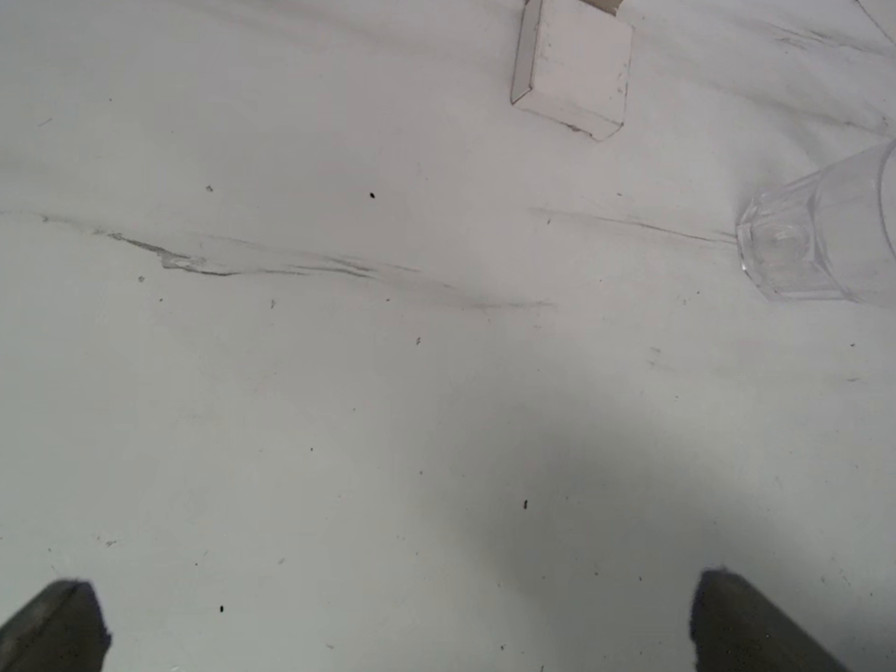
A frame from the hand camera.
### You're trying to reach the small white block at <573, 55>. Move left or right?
right

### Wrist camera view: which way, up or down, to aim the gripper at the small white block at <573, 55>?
up

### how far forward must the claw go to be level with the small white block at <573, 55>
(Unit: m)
around 0.287 metres

